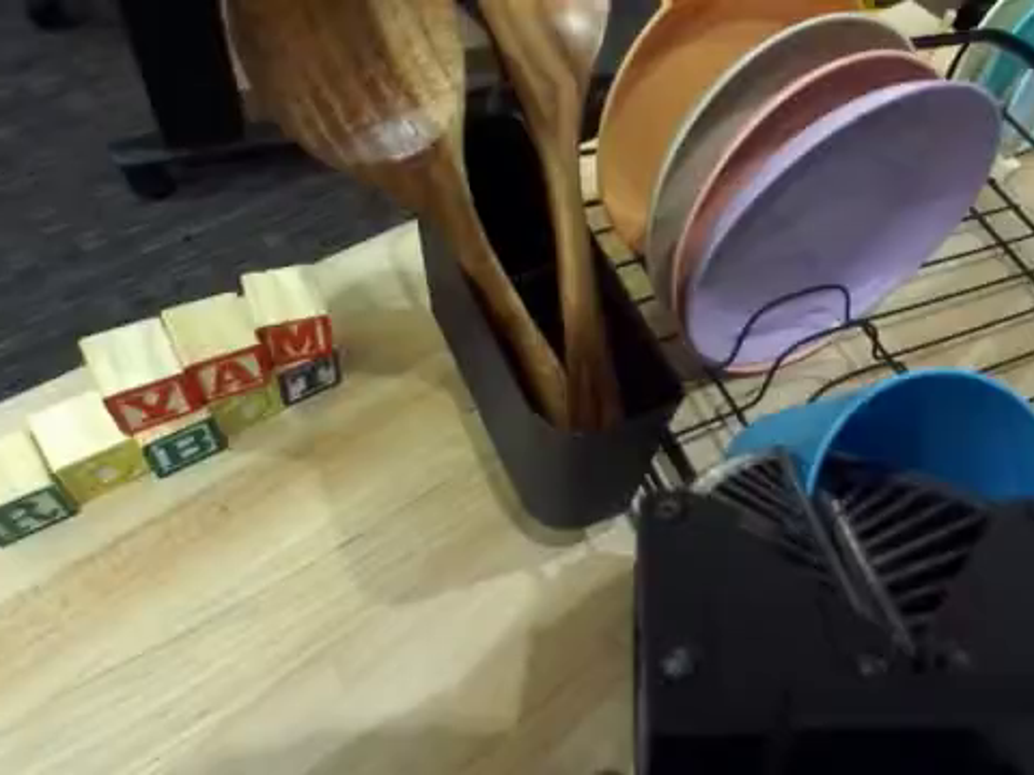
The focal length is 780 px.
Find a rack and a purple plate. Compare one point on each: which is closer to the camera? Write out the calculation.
Rack: pixel (1004, 311), depth ≈ 52.5 cm
Purple plate: pixel (847, 207), depth ≈ 39.7 cm
Depths: 39.7 < 52.5
Closer to the camera: purple plate
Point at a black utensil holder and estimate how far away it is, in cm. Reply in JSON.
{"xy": [574, 472], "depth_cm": 27.6}
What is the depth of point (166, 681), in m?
0.30
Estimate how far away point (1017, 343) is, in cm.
51.0
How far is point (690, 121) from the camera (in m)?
0.34
